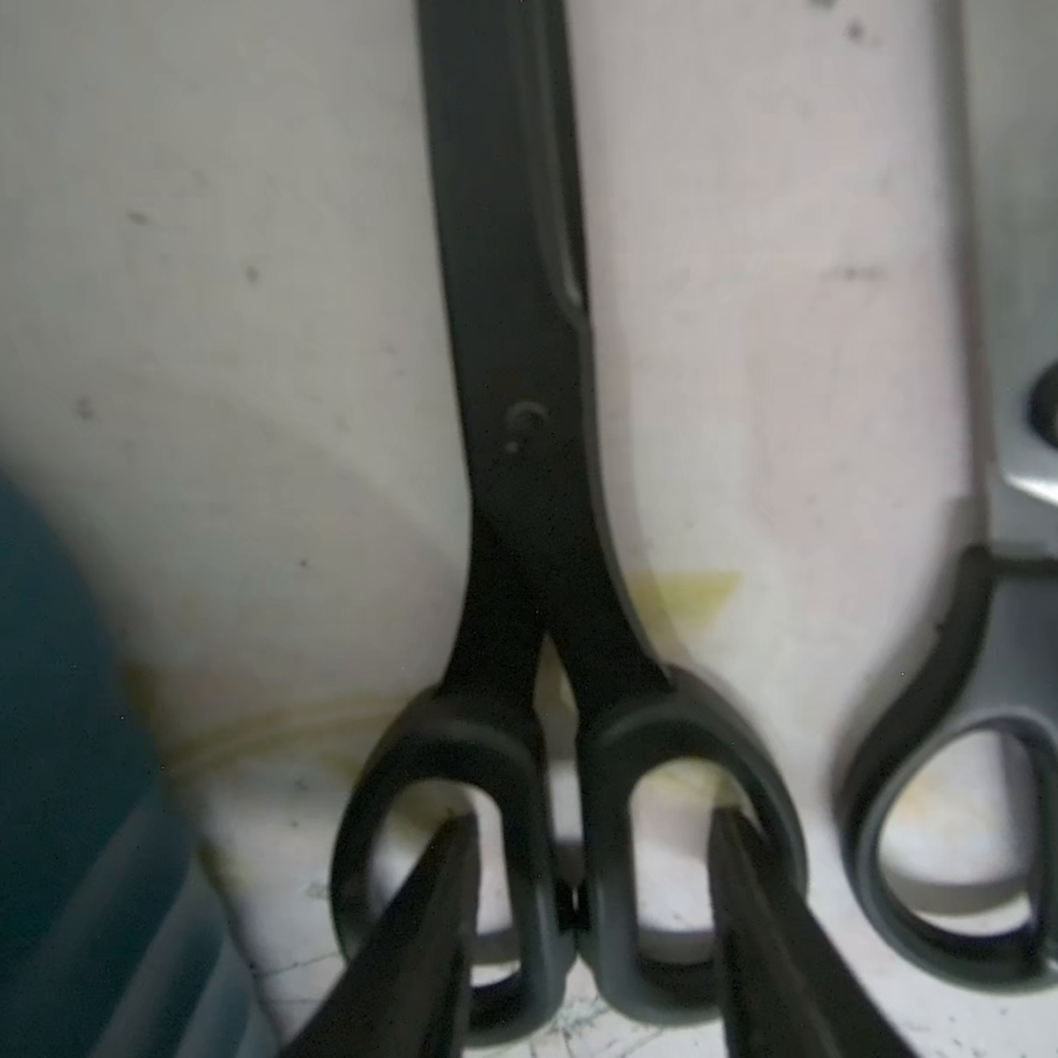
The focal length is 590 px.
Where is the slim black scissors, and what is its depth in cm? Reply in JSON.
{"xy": [495, 56], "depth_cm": 5.2}
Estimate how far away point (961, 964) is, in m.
0.093
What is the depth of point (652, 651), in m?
0.076
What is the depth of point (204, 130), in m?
0.056
